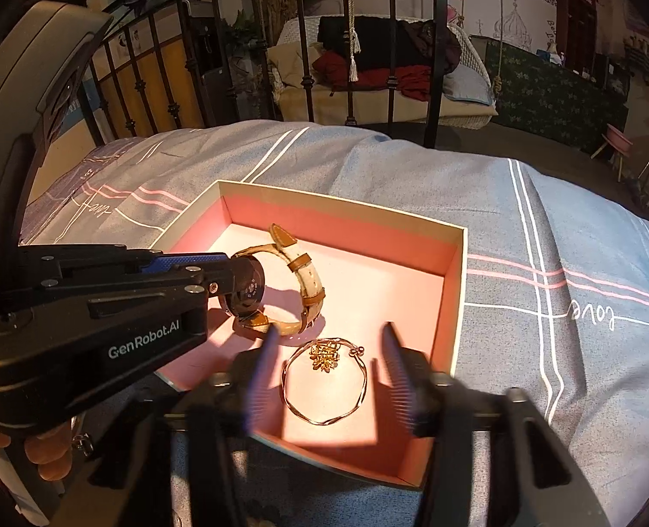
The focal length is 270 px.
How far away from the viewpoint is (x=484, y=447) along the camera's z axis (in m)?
0.10

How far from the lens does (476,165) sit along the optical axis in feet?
0.89

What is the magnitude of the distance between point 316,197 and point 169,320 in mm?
135

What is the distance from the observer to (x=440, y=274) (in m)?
0.18

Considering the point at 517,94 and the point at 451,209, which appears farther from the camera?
the point at 517,94

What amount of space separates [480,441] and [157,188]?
15.28 inches

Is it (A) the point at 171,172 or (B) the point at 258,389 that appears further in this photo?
(A) the point at 171,172

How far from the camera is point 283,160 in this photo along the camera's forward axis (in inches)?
11.70

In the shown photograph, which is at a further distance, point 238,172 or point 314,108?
point 314,108

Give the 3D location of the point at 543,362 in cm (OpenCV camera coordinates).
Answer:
(15.0, 6.9, 12.6)

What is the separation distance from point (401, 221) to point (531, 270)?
0.13 m

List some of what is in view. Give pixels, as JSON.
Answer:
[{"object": "bangle", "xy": [325, 382]}, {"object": "pink box", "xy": [454, 283]}]

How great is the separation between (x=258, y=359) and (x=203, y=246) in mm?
151

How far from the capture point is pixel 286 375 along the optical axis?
148 millimetres

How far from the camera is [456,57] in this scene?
95.7cm

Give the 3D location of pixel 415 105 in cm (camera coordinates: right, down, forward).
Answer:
(39.3, -68.4, 95.5)

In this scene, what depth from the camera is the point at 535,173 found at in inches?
10.15

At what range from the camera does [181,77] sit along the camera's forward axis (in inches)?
22.42
